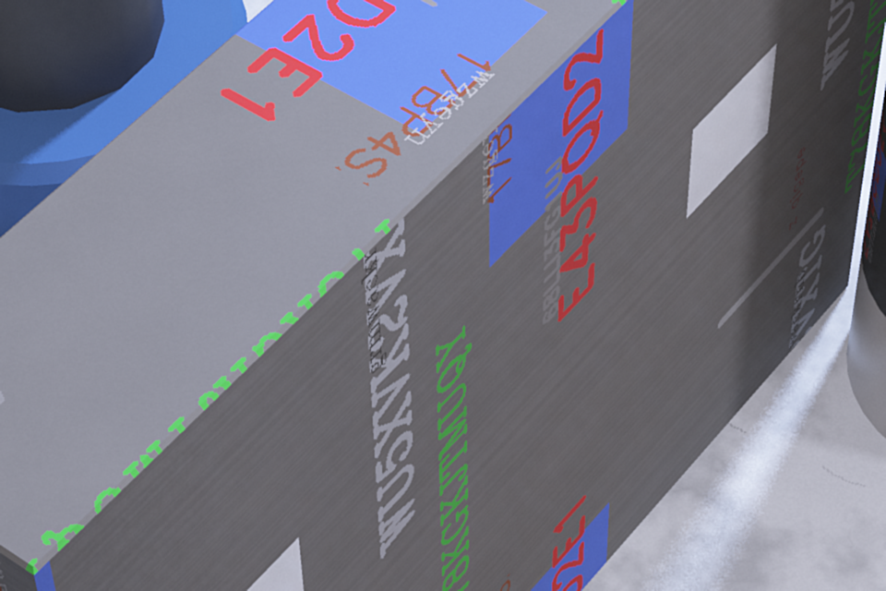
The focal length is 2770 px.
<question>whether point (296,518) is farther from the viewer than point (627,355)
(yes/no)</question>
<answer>No.</answer>
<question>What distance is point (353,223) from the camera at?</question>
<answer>About 489 millimeters.</answer>
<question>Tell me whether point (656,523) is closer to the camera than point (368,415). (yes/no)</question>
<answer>No.</answer>
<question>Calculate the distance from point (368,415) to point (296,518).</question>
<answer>approx 24 millimeters</answer>
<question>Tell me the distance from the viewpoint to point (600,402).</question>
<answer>614 millimeters from the camera.</answer>
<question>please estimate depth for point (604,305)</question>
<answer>It's roughly 589 millimeters from the lens.</answer>
